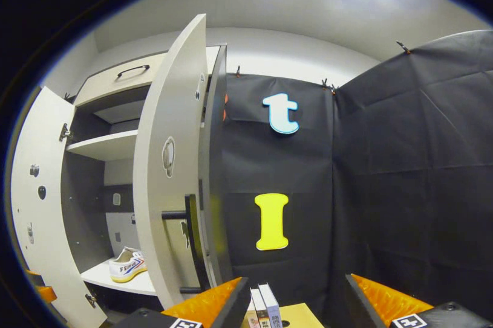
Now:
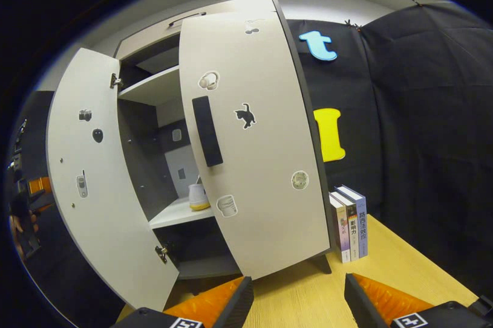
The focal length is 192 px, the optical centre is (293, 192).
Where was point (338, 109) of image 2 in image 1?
[286, 194]
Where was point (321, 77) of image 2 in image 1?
[276, 154]
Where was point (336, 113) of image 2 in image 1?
[283, 199]
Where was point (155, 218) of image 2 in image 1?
[85, 273]
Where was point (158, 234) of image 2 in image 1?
[88, 286]
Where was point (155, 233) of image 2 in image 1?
[86, 284]
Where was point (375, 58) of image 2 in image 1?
[341, 133]
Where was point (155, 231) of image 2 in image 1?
[85, 283]
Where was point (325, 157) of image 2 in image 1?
[263, 246]
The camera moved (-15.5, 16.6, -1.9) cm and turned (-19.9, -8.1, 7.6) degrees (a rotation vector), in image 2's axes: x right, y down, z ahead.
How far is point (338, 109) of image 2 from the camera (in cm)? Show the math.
Same point in image 1: (286, 194)
Lens distortion: too large to triangulate
Depth by eye ≈ 85.4 cm
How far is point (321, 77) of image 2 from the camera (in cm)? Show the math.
Same point in image 1: (276, 154)
Lens distortion: too large to triangulate
Depth by eye ≈ 78.8 cm
